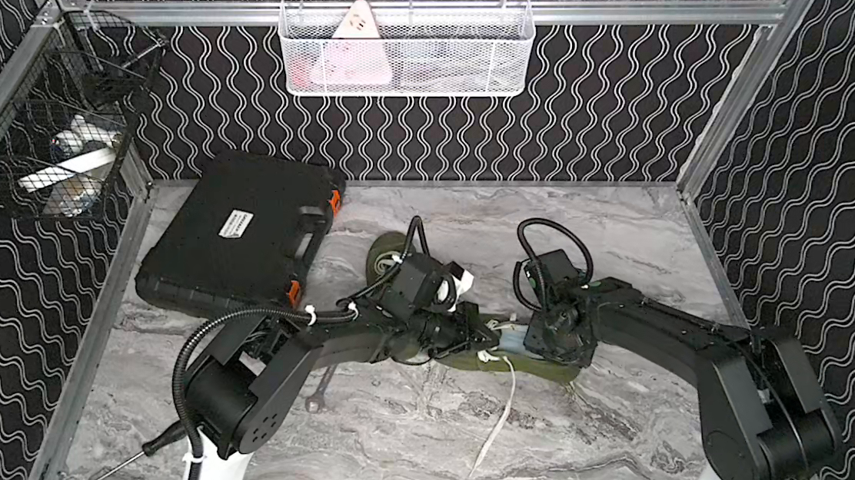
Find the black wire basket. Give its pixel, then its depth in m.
(53, 140), 0.855 m
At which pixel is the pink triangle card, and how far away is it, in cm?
(355, 54), 88.1 cm
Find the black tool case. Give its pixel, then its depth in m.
(237, 208), 1.089 m
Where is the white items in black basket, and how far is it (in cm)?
(80, 157), 76.1 cm
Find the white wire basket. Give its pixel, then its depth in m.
(332, 46), 0.911 m
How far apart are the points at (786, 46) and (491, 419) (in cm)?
80.3
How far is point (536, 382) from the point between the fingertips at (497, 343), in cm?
10.6
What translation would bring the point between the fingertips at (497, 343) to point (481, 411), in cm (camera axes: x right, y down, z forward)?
-2.5, 10.9, 0.4
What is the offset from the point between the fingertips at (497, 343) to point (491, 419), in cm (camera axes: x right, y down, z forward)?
-1.1, 11.9, -0.9
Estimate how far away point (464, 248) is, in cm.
112.7
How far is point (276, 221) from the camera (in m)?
1.082
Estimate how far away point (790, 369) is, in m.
0.501
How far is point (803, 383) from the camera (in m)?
0.499
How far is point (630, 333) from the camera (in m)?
0.624
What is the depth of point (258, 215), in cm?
108.4
